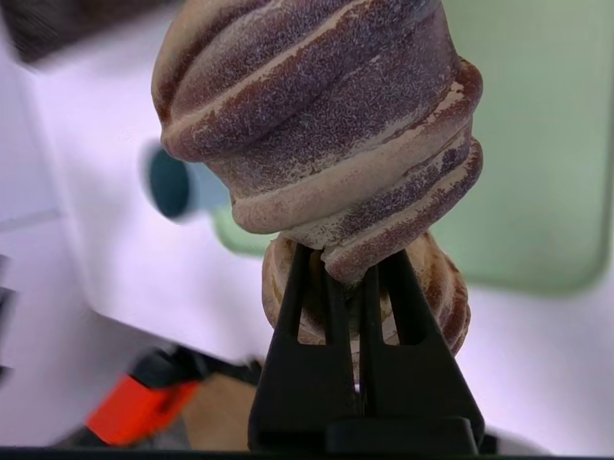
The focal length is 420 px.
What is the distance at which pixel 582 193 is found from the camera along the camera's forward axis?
27.5cm

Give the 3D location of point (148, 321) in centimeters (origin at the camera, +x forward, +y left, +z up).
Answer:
(67.3, 25.9, -14.9)

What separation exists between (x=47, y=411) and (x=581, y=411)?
840 millimetres

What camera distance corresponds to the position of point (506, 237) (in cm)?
31.1

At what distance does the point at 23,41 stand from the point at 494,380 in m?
0.605

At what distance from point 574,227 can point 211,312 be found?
1.431ft

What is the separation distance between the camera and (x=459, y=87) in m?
0.083

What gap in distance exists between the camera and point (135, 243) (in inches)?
24.81

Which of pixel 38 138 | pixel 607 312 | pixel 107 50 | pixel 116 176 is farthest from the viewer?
pixel 38 138

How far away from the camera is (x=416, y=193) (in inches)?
3.41

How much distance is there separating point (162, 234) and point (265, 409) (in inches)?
21.56

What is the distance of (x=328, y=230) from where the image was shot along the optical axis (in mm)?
93

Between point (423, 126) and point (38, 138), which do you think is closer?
point (423, 126)

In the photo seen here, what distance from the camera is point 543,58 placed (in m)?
0.267

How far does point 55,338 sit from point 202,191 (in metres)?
0.606

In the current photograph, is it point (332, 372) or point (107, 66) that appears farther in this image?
point (107, 66)

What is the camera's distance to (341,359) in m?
0.080

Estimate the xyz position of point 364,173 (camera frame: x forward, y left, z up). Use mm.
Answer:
(81, -11, 11)

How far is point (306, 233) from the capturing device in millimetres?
95

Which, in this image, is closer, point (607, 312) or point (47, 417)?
point (607, 312)

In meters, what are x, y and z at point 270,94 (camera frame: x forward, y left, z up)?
(0.073, 0.006, 0.024)

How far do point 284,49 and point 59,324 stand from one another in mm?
854

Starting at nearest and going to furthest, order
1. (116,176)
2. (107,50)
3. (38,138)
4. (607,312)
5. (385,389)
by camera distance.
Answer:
(385,389)
(607,312)
(107,50)
(116,176)
(38,138)
